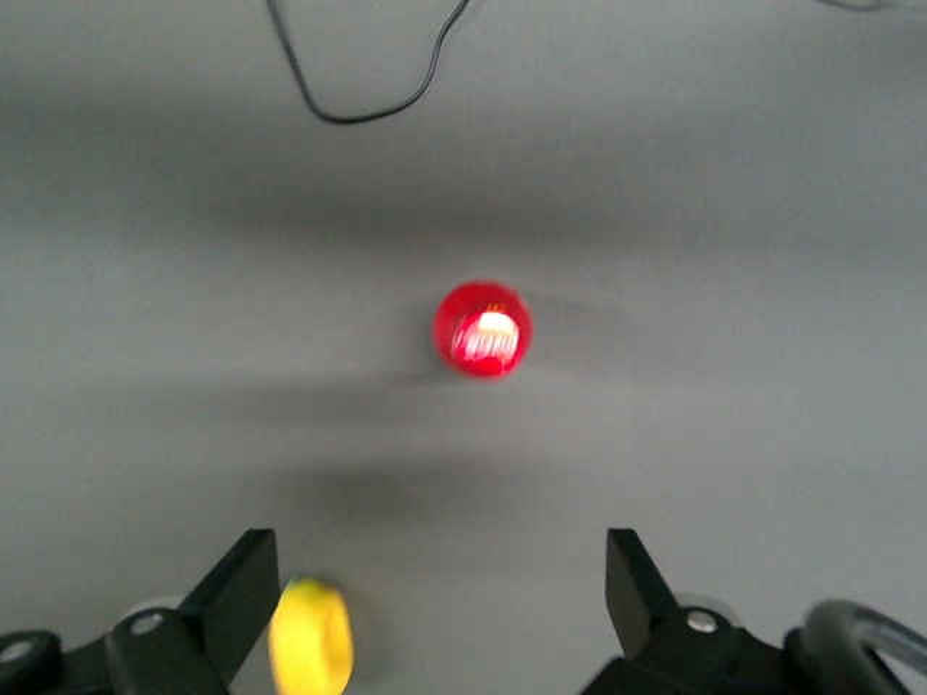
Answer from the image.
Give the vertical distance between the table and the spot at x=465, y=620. 0.0 centimeters
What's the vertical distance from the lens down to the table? 38.1 centimeters
